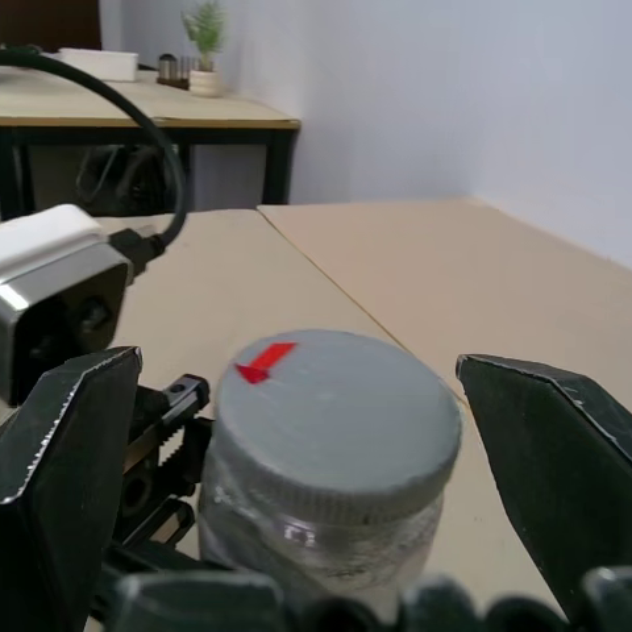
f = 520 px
How far is the grey lid from where the picture was taken in meters? 0.095 m.
Planning a pinch grasp on the grey lid: how wide is it in meters? 0.046 m.
